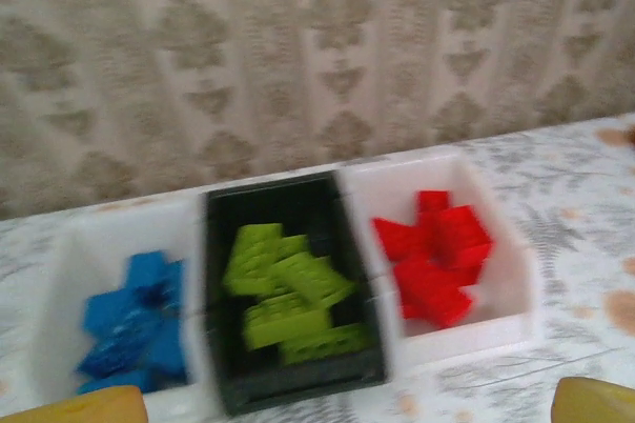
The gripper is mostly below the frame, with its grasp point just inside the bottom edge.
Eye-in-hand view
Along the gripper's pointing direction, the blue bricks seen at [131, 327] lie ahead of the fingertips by one hundred ninety-one millimetres.
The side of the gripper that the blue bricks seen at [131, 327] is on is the left.
